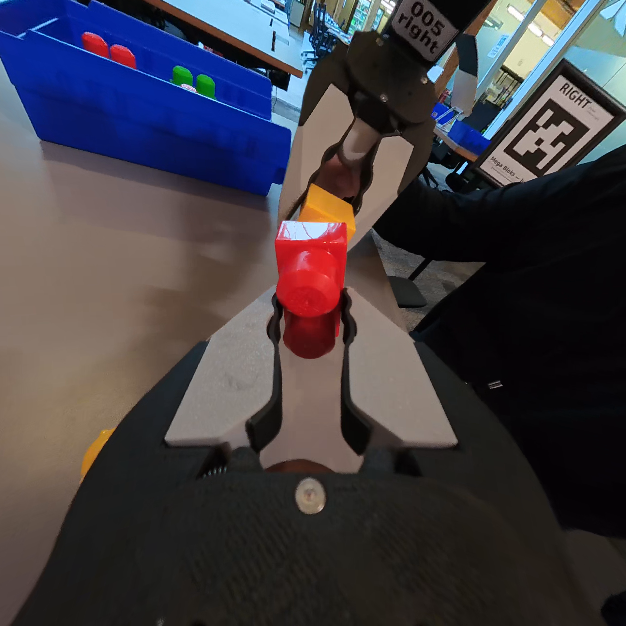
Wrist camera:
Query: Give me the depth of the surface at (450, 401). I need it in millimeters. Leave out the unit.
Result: 72
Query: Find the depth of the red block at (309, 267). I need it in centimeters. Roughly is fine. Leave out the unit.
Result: 10
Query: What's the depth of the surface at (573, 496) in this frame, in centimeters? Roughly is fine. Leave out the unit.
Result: 31
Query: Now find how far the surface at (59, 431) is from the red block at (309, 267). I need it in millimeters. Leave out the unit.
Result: 181
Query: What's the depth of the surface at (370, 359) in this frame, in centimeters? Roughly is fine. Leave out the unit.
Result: 9
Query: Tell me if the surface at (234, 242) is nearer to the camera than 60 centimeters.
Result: yes
